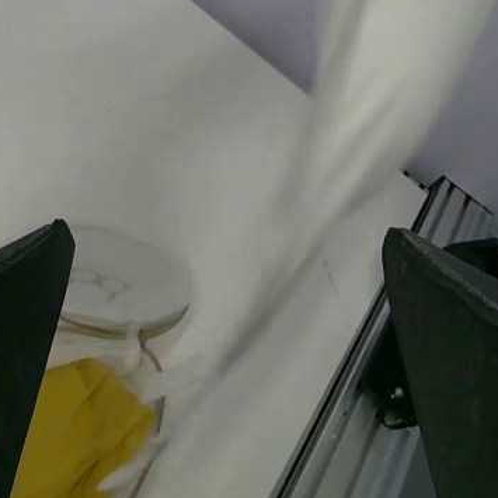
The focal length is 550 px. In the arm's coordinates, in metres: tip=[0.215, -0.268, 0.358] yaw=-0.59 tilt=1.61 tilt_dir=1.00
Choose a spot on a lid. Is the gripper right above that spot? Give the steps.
Lid: at (126, 284)
Going straight down, the gripper lands at: (61, 462)
Gap right in the picture ~ 0.029 m
Gap up in the picture ~ 0.159 m
Picture right, in the arm's axes = (cos(yaw), sin(yaw)) = (cos(-0.59), sin(-0.59)) = (0.831, -0.556)
Picture up, in the arm's axes = (-sin(yaw), cos(yaw)) = (0.556, 0.831)
Move = gap right * picture right + gap up * picture up = 0.029 * (0.831, -0.556) + 0.159 * (0.556, 0.831) = (0.113, 0.116) m
Target = tip + move = (0.215, -0.268) + (0.113, 0.116) = (0.328, -0.152) m
Length of the move = sqrt(0.113**2 + 0.116**2) = 0.162 m
Lined up (within 0.02 m)? 0.162 >= 0.02, so no
